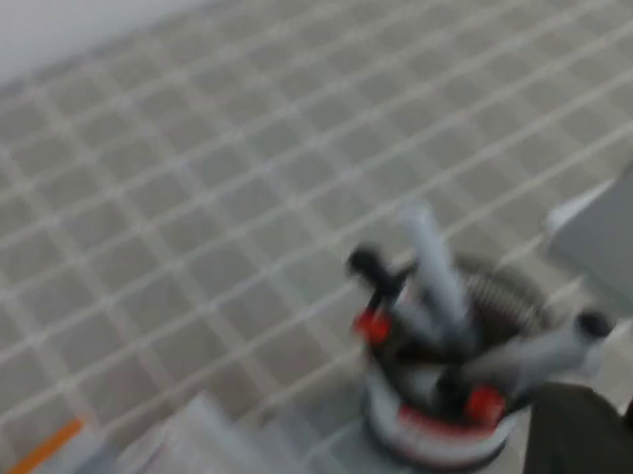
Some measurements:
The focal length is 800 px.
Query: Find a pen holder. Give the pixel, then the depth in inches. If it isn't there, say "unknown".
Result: (434, 416), 13.8 in
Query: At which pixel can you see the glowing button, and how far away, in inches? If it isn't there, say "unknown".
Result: unknown
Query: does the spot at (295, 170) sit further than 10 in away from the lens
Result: yep
